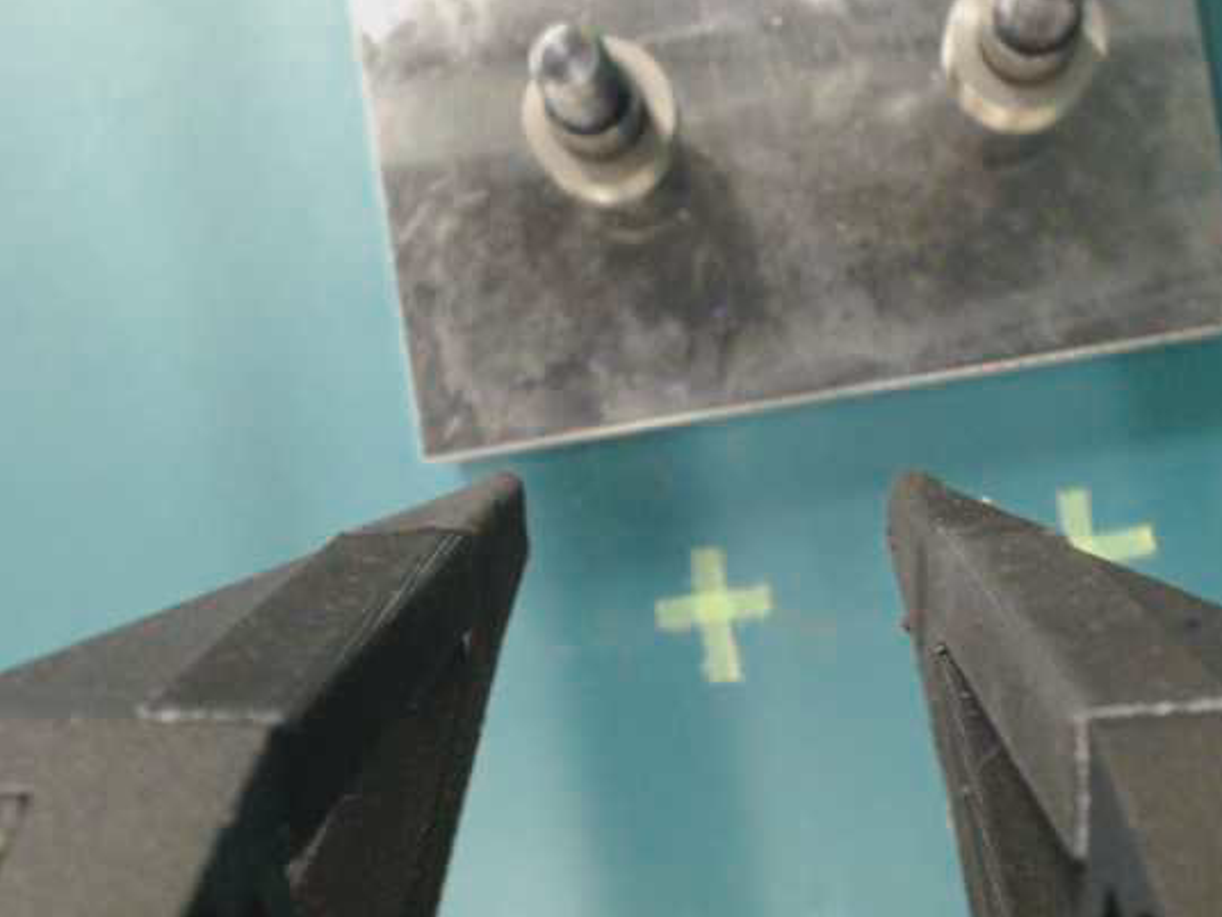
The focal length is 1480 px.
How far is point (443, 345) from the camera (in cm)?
26.5
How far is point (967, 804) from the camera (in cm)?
12.6
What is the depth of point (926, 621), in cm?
13.6
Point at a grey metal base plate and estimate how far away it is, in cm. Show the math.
Position in the image: (842, 240)
Opposite edges: (386, 191), (1205, 57)
Size in pixels = √((1205 - 386)² + (191 - 57)²) = 830 px
Actual size ≈ 14.6 cm
Depth = focal length · actual size / size in pixels = 1480 · 14.6 / 830 = 26.0 cm
